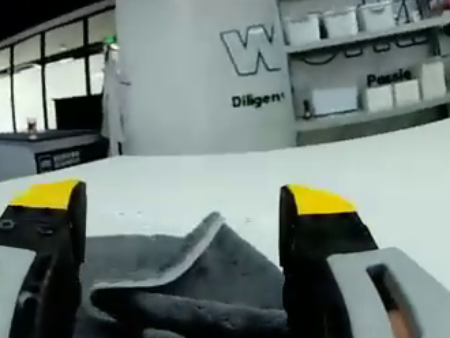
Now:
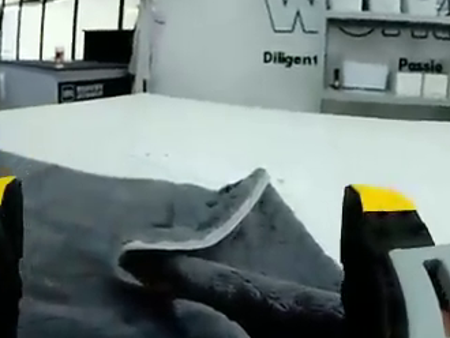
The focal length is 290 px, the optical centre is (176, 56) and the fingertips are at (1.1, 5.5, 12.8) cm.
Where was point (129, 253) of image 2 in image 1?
[97, 293]
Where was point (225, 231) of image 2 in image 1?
[183, 268]
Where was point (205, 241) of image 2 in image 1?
[163, 279]
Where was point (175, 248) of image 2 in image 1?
[134, 286]
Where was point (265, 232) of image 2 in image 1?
[226, 267]
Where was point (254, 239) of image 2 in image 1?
[216, 274]
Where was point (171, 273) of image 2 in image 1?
[136, 308]
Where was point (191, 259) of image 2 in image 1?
[153, 295]
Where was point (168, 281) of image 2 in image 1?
[135, 315]
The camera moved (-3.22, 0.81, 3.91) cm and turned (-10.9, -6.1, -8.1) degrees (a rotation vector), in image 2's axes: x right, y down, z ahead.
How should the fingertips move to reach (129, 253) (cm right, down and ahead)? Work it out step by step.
Same point in image 1: (97, 293)
Lens distortion: too large to triangulate
Depth ≈ 15.0 cm
Right of the camera ≈ -3.0 cm
Down from the camera ≈ 12.5 cm
From the fingertips = (right, down, depth) - fingertips = (-3.0, 12.5, 15.0) - (1.1, 5.5, 12.8) = (-4.1, 7.0, 2.2) cm
Between the fingers? no
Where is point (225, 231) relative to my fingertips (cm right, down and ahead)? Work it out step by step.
Same point in image 1: (183, 268)
Lens distortion: too large to triangulate
Depth ≈ 18.6 cm
Right of the camera ≈ 3.7 cm
Down from the camera ≈ 13.1 cm
From the fingertips = (right, down, depth) - fingertips = (3.7, 13.1, 18.6) - (1.1, 5.5, 12.8) = (2.6, 7.6, 5.8) cm
Between the fingers? no
